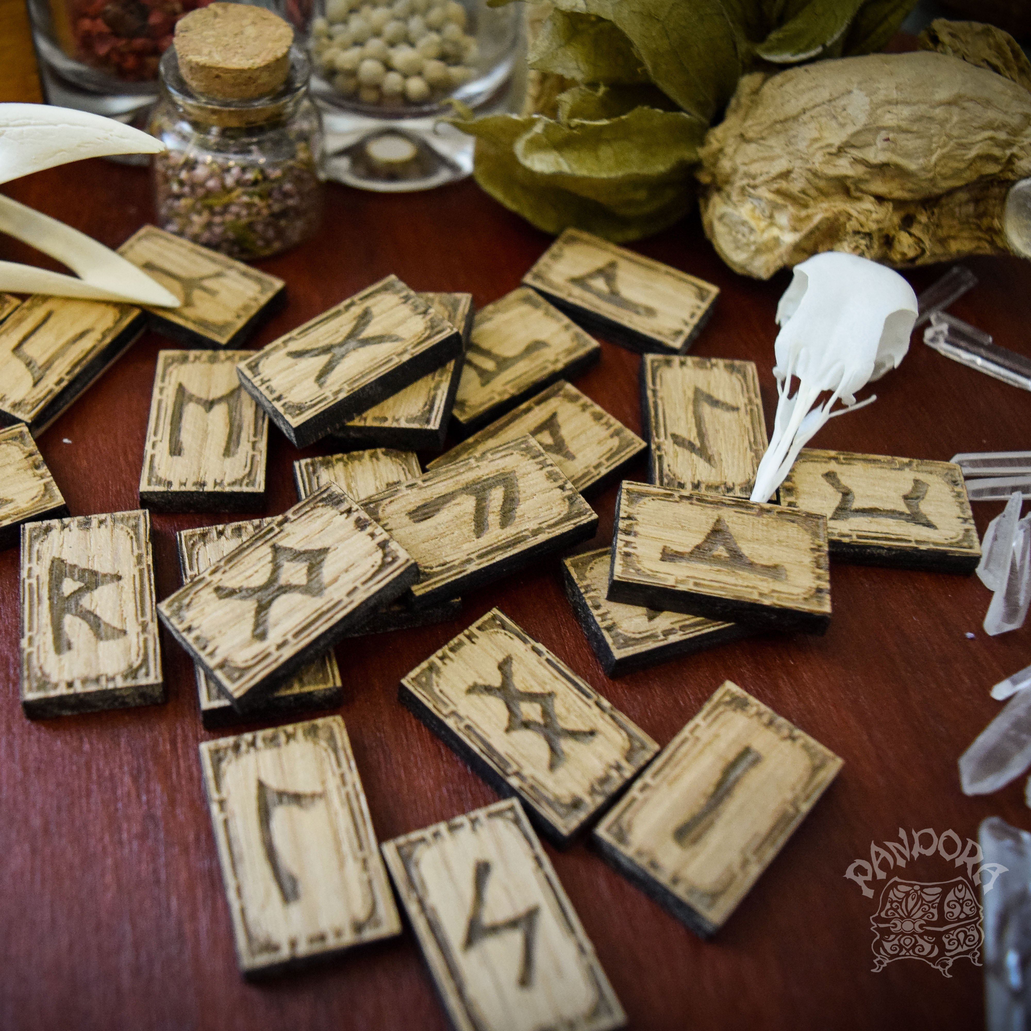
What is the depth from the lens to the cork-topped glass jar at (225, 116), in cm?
28.2
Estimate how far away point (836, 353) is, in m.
0.266
